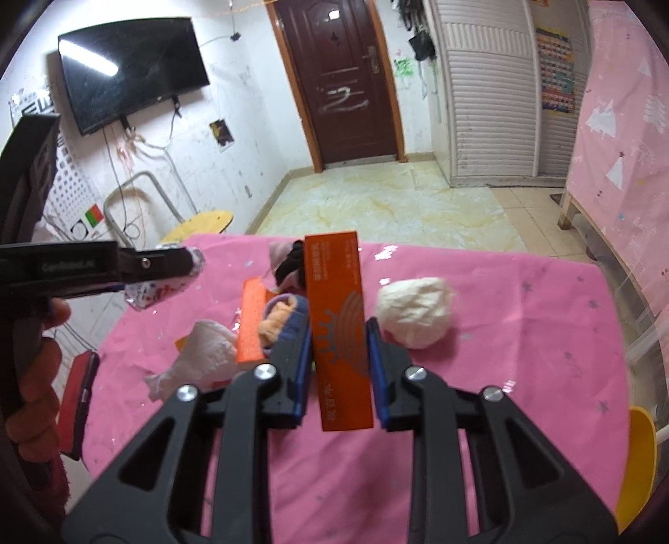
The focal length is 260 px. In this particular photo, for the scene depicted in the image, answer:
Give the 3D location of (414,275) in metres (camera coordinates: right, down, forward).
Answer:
(0.067, 0.010, 0.223)

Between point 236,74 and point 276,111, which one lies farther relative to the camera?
point 276,111

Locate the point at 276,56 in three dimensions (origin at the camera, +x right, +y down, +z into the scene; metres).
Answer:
(-0.541, -1.807, 1.658)

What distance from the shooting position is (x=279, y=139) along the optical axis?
2248mm

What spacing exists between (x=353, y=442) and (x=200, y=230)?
3.072ft

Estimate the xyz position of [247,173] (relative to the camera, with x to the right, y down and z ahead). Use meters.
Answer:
(-0.685, -0.675, 1.765)

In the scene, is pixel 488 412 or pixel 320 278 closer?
pixel 488 412

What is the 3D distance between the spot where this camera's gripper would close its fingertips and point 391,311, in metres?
0.053

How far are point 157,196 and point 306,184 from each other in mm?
1510

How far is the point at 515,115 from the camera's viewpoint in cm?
123.8

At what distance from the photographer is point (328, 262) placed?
0.106m

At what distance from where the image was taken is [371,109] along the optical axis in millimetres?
1988

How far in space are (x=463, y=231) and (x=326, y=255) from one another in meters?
1.464

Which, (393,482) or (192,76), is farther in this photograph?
(192,76)

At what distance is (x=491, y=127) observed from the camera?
1356 mm

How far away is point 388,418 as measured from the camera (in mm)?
66

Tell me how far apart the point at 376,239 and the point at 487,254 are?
1.274m

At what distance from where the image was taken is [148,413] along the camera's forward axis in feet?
0.523

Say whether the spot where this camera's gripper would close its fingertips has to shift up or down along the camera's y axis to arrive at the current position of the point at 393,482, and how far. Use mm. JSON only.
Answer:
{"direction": "down", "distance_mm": 92}

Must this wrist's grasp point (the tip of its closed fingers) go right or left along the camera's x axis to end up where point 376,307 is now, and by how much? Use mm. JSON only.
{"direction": "right", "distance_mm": 26}

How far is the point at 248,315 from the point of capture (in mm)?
201

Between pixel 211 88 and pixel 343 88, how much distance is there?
1.143 m

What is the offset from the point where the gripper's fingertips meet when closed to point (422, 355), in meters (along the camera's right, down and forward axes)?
(0.059, 0.028, 0.039)

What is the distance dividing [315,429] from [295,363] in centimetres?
9.6

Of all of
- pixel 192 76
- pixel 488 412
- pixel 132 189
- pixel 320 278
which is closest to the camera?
pixel 488 412

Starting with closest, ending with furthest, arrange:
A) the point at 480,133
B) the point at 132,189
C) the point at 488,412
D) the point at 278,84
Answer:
the point at 488,412, the point at 132,189, the point at 480,133, the point at 278,84

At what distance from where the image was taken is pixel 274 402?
0.068 meters
